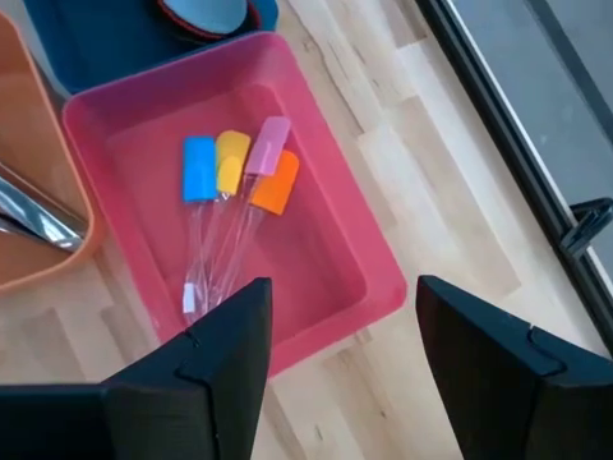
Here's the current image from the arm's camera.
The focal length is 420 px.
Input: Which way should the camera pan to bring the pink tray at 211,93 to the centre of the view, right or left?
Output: left
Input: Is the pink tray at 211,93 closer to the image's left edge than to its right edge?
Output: yes
